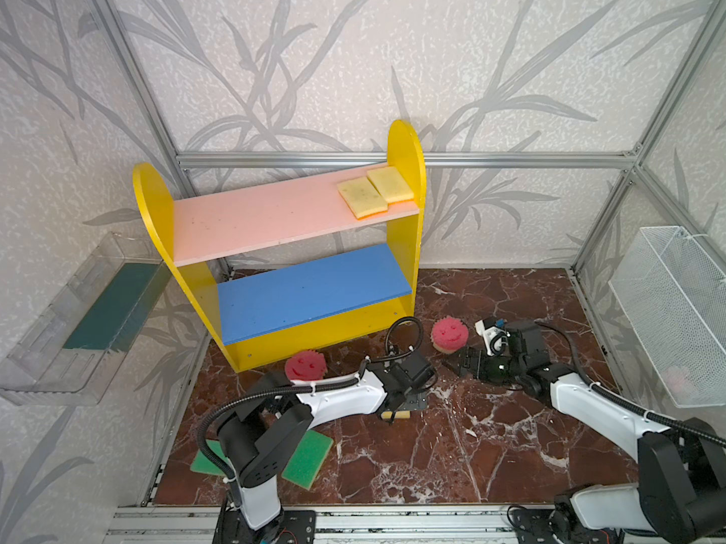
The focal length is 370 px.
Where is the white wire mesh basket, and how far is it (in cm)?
(693, 343), 80.1 cm
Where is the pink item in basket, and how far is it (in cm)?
(683, 389), 73.3 cm
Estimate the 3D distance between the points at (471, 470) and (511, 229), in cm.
73.2
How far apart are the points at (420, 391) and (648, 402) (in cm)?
61.9
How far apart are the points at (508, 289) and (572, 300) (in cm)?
19.8
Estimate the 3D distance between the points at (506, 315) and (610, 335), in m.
0.323
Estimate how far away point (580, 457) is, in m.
0.853
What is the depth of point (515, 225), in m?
1.168
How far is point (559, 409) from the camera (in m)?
0.623
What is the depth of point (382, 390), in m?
0.620
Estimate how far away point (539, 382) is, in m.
0.654
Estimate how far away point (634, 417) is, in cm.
49.9
